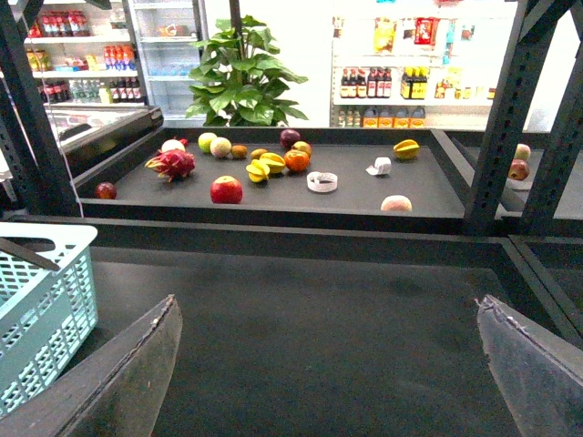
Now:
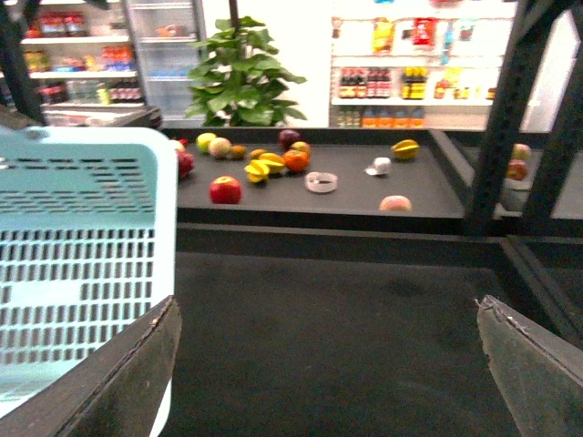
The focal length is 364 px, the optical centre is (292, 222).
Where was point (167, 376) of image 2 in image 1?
on the gripper
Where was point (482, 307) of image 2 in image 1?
on the gripper
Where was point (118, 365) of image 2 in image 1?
on the gripper
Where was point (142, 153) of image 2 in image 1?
moved
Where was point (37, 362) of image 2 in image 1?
hidden
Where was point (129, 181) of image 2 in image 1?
moved
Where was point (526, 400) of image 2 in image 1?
on the gripper
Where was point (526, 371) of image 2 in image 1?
on the gripper
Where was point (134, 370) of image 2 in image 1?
on the gripper
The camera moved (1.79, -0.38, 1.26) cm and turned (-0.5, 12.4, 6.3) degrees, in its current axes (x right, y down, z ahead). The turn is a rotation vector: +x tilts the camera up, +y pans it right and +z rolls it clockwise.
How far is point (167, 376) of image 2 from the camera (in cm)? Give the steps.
Same point in image 1: it moves with the camera, so can't triangulate
Depth by eye ≈ 9.1 cm
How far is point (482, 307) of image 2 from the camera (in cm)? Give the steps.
Same point in image 1: it moves with the camera, so can't triangulate
Depth by eye ≈ 9.9 cm
